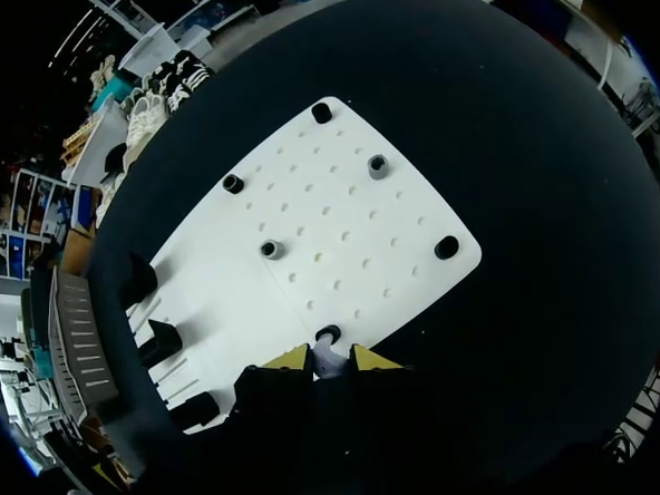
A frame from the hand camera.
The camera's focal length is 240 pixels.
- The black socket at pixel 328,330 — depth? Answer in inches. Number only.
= 4.8
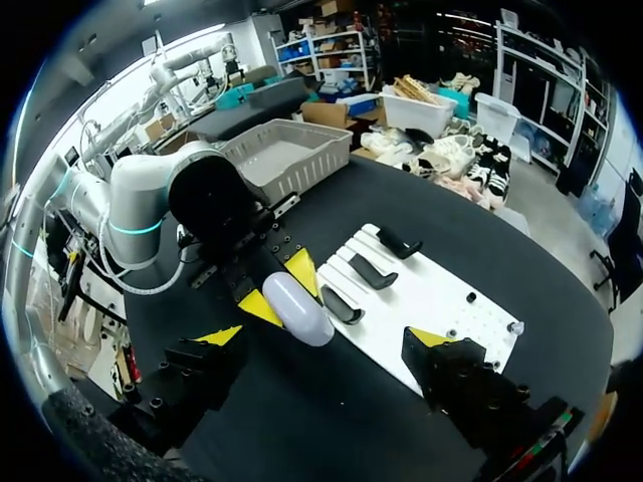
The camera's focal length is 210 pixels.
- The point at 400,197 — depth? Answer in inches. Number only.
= 14.9
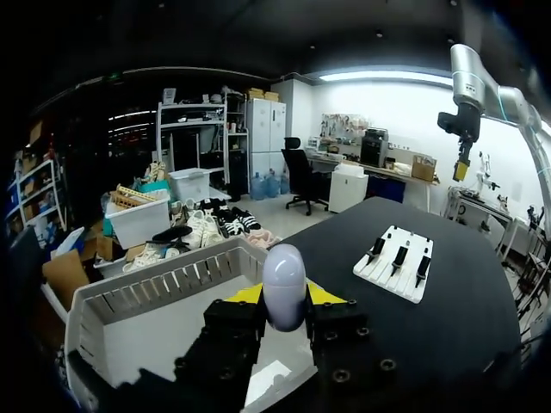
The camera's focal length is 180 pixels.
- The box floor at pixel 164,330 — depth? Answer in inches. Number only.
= 7.3
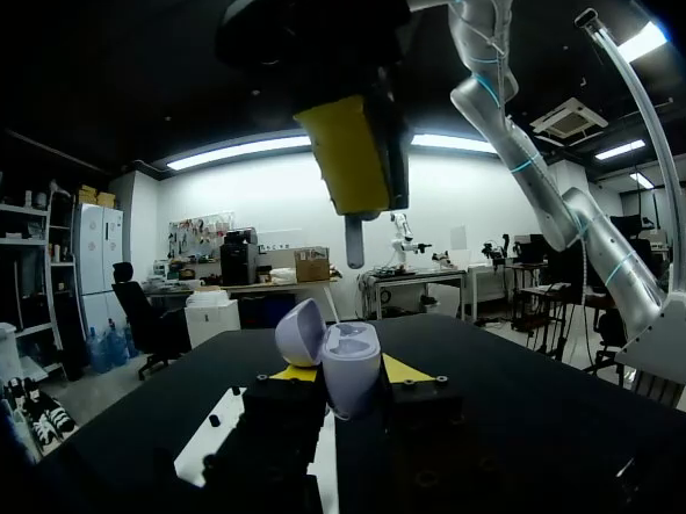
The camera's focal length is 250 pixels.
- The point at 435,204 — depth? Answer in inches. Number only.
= 124.8
